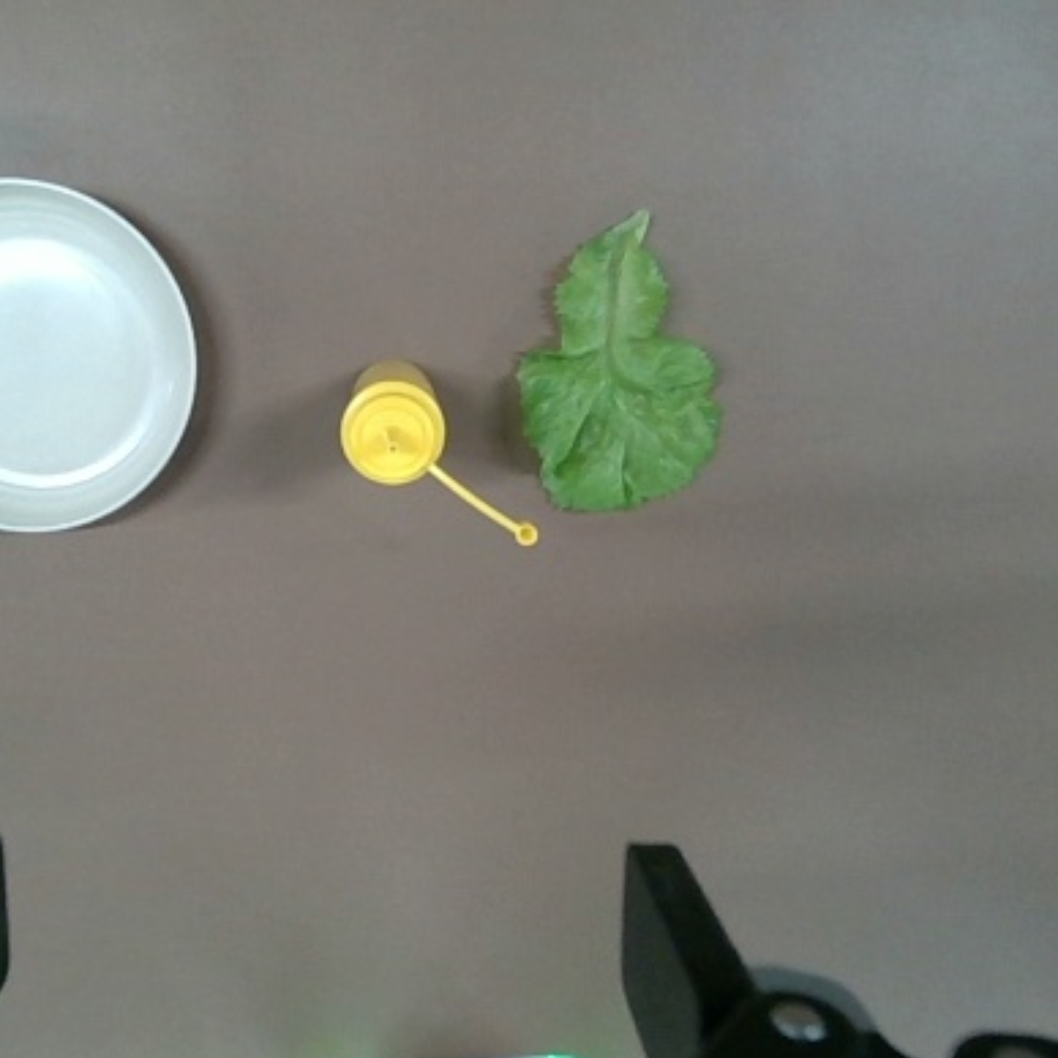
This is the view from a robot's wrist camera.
Question: What does the green lettuce leaf measure across?
[A] 10 centimeters
[B] 7 centimeters
Answer: A

Question: What's the overall length of the green lettuce leaf?
[A] 8 centimeters
[B] 14 centimeters
[C] 24 centimeters
Answer: B

Question: I want the one farther from the camera, the cream plate at pixel 20,358 or the yellow plastic squeeze bottle.
[A] the cream plate
[B] the yellow plastic squeeze bottle
Answer: A

Question: Find the distance between the cream plate at pixel 20,358 and the yellow plastic squeeze bottle at pixel 396,426.
[A] 16 centimeters
[B] 26 centimeters
Answer: B

